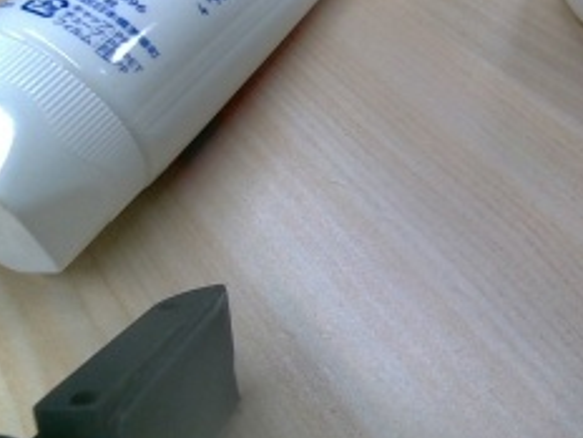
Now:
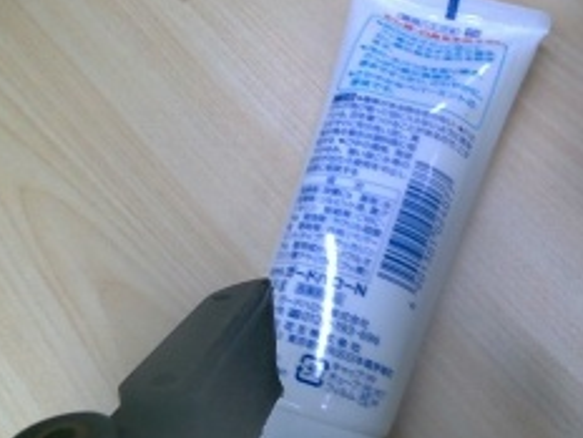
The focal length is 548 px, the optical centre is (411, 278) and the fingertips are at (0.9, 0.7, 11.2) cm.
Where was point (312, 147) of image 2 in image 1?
out of view
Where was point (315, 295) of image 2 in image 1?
out of view
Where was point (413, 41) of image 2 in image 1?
out of view
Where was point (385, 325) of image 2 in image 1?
[159, 5]
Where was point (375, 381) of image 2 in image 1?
[127, 43]
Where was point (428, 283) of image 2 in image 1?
[234, 11]
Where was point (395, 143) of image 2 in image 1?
out of view
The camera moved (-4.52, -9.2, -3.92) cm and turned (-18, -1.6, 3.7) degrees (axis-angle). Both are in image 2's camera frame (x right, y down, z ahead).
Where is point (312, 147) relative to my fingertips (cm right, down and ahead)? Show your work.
Same point in image 1: out of view, so can't triangulate
Depth ~ 14.5 cm
Right of the camera = (x - centre x) * depth / focal length = (312 - 411) * 14.5 / 548 = -2.6 cm
Down from the camera = (y - centre y) * depth / focal length = (147 - 278) * 14.5 / 548 = -3.5 cm
From the fingertips = (right, down, depth) - fingertips = (-2.6, -3.5, 14.5) - (0.9, 0.7, 11.2) = (-3.5, -4.2, 3.3) cm
Is that point where the fingertips would close? no
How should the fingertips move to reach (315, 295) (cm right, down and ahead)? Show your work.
Same point in image 1: out of view, so can't triangulate
Depth ~ 12.4 cm
Right of the camera = (x - centre x) * depth / focal length = (315 - 411) * 12.4 / 548 = -2.2 cm
Down from the camera = (y - centre y) * depth / focal length = (295 - 278) * 12.4 / 548 = 0.4 cm
From the fingertips = (right, down, depth) - fingertips = (-2.2, 0.4, 12.4) - (0.9, 0.7, 11.2) = (-3.1, -0.3, 1.2) cm
Is that point where the fingertips would close? maybe
